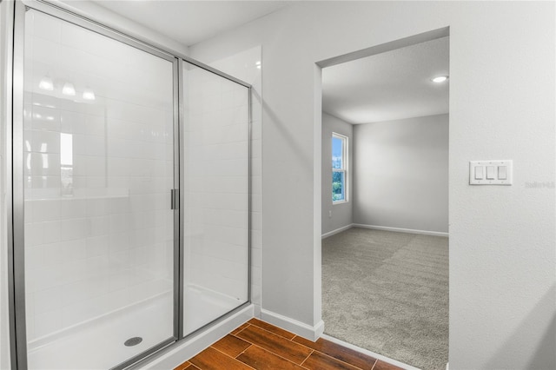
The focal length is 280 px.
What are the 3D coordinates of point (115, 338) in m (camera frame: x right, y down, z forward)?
(-1.05, 1.00, 1.85)

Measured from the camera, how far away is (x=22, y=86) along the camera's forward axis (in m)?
1.24

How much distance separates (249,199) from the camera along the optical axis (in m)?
2.43

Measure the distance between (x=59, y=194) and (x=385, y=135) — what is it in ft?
19.8

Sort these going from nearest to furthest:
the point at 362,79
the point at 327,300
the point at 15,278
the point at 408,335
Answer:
the point at 15,278 < the point at 408,335 < the point at 327,300 < the point at 362,79

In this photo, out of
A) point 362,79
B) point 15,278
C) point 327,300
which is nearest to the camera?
point 15,278

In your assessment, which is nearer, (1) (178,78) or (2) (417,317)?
(1) (178,78)

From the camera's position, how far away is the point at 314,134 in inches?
81.5

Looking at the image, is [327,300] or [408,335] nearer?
[408,335]

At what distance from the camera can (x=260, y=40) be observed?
2352 millimetres

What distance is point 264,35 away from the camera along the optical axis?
2326 millimetres

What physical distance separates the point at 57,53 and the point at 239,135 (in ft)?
4.08

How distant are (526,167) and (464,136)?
12.2 inches

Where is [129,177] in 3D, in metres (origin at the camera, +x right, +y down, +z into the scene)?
(-1.07, -0.05, 2.05)

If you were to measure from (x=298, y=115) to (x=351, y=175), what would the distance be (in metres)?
4.91

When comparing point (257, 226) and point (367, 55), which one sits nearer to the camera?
point (367, 55)

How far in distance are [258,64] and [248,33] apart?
0.31m

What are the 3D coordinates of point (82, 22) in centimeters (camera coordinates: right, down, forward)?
(-99, -82, 143)

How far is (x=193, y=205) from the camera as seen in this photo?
2.10 metres

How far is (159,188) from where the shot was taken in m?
2.01

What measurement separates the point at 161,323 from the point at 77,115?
4.81 feet

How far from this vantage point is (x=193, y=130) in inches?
82.3

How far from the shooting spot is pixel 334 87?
409 cm
